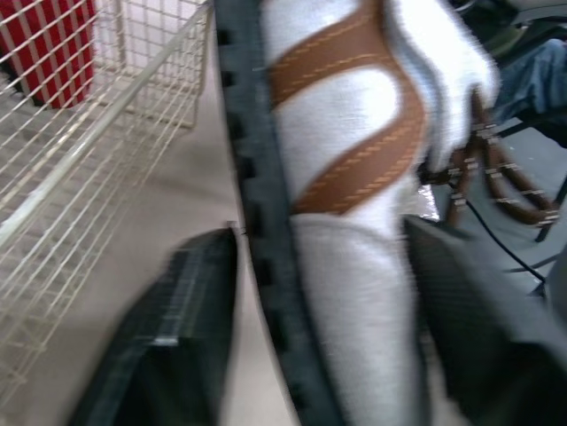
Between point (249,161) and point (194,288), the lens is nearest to point (194,288).
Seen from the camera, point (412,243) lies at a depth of 3 in.
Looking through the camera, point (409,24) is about 4 in away.
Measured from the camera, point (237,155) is 4 in away.
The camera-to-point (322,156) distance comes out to 3 in.
